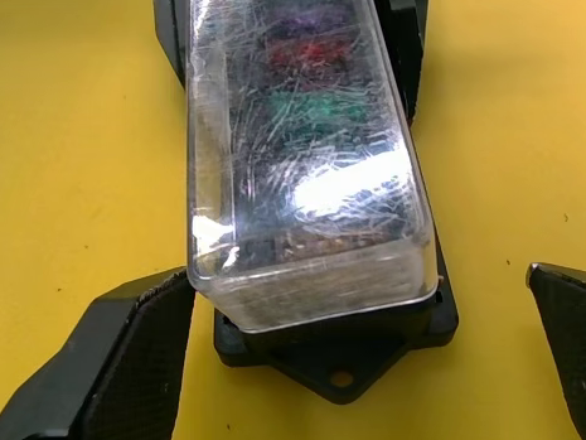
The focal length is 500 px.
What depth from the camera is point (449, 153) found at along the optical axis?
133mm

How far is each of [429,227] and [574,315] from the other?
0.031 meters

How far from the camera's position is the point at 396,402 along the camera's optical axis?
98 mm

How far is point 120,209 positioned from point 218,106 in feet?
0.163

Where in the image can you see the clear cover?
[309, 141]

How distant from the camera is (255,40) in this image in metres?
0.105

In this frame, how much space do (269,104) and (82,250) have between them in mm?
63

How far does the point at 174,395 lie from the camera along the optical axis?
8.6cm

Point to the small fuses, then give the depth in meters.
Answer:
(314,109), 0.094 meters

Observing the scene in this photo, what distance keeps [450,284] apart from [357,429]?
1.38 inches

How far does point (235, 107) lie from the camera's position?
97mm

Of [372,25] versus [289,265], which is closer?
[289,265]

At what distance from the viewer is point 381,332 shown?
3.81 inches

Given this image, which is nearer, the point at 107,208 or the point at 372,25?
the point at 372,25

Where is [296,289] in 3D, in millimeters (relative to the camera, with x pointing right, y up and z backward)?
(1, -11, -81)

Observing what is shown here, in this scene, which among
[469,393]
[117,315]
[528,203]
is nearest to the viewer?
[117,315]

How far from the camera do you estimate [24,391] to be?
62 millimetres

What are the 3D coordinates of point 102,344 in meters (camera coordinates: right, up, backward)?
(-0.026, -0.017, -0.070)

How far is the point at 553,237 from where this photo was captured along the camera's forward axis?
114mm
